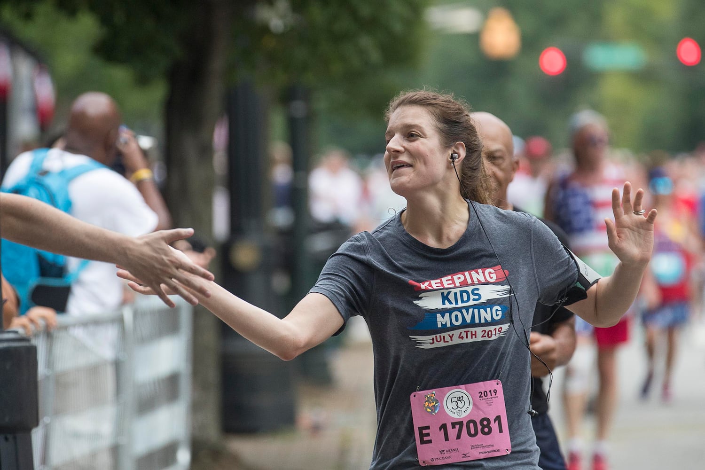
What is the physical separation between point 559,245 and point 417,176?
23.8 inches

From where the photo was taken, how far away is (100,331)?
9922mm

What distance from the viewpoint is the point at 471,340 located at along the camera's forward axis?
615 cm

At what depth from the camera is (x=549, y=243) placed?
6.59m

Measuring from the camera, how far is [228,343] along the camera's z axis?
57.9 ft

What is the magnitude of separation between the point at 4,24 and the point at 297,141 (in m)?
6.47

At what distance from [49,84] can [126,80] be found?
11.1m

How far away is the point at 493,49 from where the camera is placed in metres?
48.5

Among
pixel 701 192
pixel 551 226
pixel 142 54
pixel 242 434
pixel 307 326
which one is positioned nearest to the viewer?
pixel 307 326

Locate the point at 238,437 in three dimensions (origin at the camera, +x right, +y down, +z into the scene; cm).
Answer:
(-94, 167, 1753)

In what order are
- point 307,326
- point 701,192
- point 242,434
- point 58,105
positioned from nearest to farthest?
1. point 307,326
2. point 242,434
3. point 701,192
4. point 58,105

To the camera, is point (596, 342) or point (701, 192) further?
point (701, 192)

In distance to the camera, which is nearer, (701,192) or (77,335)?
(77,335)

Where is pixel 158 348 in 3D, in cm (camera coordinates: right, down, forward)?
(-108, 63, 1182)

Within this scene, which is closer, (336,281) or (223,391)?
(336,281)

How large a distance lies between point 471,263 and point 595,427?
955 cm

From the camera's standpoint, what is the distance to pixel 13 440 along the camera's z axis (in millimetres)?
6133

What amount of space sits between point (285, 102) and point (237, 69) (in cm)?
828

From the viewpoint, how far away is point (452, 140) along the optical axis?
21.4 ft

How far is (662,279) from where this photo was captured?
21.6m

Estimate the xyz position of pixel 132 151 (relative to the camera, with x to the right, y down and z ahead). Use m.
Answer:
(-1.16, -0.44, 11.24)

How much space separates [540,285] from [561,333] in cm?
207

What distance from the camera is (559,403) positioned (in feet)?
66.7
